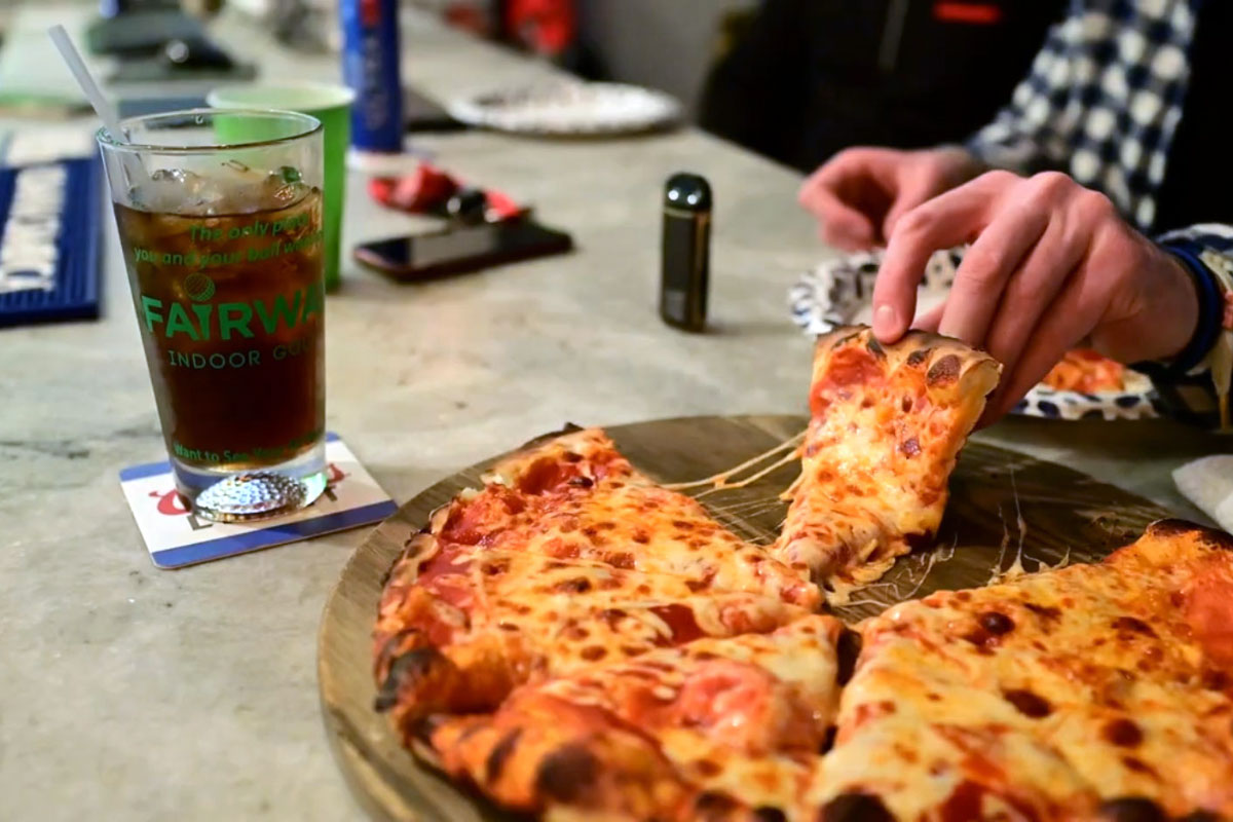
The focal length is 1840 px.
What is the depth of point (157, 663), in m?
0.618
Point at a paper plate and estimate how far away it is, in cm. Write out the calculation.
Pixel: (852, 303)
Edge pixels: (808, 273), (1155, 414)
Size in the image = sqrt((1155 - 808)^2 + (414 - 273)^2) = 375 px
True size ≈ 17.2 cm
Depth = focal length * true size / size in the image = 1840 * 17.2 / 375 = 84.4 cm
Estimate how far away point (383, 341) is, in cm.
89.9
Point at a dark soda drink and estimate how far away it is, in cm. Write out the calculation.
Pixel: (228, 297)
Edge pixels: (202, 109), (258, 515)
Size in the image = sqrt((258 - 202)^2 + (515 - 109)^2) = 410 px
True size ≈ 15.0 cm
Depth = focal length * true size / size in the image = 1840 * 15.0 / 410 = 67.3 cm
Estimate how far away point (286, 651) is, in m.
0.626
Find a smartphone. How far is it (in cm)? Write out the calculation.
Pixel: (462, 248)
Edge pixels: (359, 260), (571, 238)
Size in the image = sqrt((571 - 359)^2 + (260 - 238)^2) = 213 px
True size ≈ 11.9 cm
Depth = focal length * true size / size in the image = 1840 * 11.9 / 213 = 102.8 cm
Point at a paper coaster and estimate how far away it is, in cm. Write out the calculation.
Pixel: (233, 537)
Edge pixels: (137, 525), (388, 498)
Size in the image = sqrt((388 - 137)^2 + (525 - 498)^2) = 252 px
True size ≈ 9.7 cm
Depth = focal length * true size / size in the image = 1840 * 9.7 / 252 = 70.8 cm
